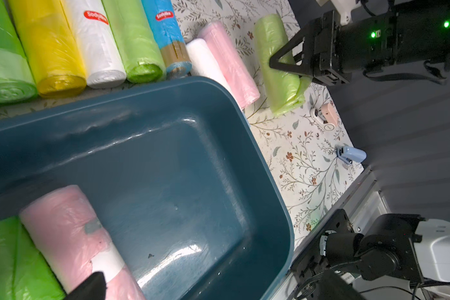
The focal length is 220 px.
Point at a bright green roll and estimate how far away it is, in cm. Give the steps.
Position in the image: (139, 50)
Edge pixels: (111, 29), (146, 17)
Apparent span = √((146 − 111)² + (29 − 17)²) = 37 px
Real span ≈ 4.6 cm
Distance from the camera = focal length × real span / apparent span = 220 × 4.6 / 37 = 27.4 cm
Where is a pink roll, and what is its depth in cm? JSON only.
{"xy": [68, 233], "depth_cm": 17.5}
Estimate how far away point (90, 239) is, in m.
0.183
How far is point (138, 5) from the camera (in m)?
0.274
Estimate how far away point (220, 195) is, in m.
0.318
